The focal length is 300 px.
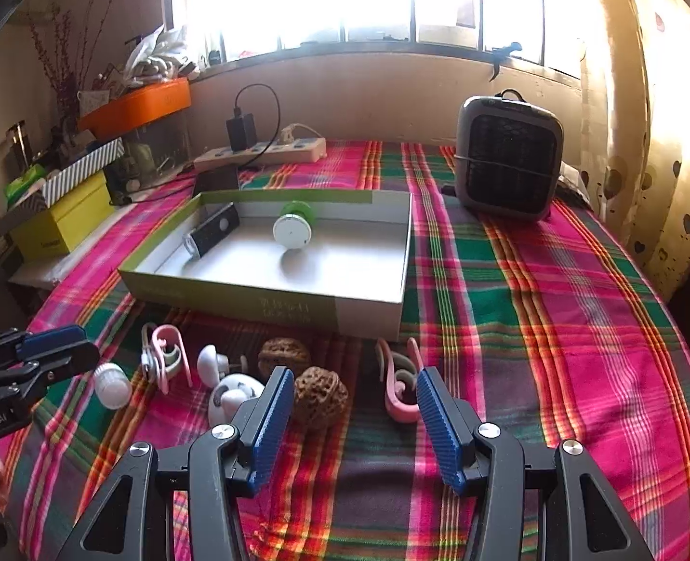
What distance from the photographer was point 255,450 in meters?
0.068

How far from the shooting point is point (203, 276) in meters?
0.246

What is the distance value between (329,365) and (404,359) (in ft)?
0.151

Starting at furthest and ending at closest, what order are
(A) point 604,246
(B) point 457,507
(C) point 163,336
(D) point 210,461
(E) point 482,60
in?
(E) point 482,60 > (A) point 604,246 > (C) point 163,336 > (B) point 457,507 > (D) point 210,461

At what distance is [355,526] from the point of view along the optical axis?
10.1 centimetres

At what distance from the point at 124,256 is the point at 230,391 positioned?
11.24 inches

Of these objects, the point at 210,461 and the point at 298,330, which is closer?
the point at 210,461

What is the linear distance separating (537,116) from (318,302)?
279 millimetres

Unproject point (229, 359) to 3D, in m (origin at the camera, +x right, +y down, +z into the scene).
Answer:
(-0.076, 0.051, 0.179)

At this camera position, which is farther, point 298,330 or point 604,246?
point 604,246

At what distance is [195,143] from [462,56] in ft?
2.117

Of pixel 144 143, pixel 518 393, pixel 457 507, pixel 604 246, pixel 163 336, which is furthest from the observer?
pixel 144 143

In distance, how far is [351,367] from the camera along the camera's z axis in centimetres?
17.1

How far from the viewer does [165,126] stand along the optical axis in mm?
513

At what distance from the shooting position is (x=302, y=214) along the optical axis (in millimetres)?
269

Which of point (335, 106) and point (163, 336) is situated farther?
point (335, 106)

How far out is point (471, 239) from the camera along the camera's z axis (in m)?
0.270

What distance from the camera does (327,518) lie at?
4.11 inches

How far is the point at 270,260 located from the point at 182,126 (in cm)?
57.1

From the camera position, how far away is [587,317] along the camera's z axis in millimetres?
180

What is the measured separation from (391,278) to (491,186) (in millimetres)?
163

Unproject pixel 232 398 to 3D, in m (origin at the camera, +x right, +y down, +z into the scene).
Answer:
(-0.057, 0.059, 0.133)

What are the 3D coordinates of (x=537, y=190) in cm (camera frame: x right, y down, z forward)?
(20.3, -9.9, 25.5)
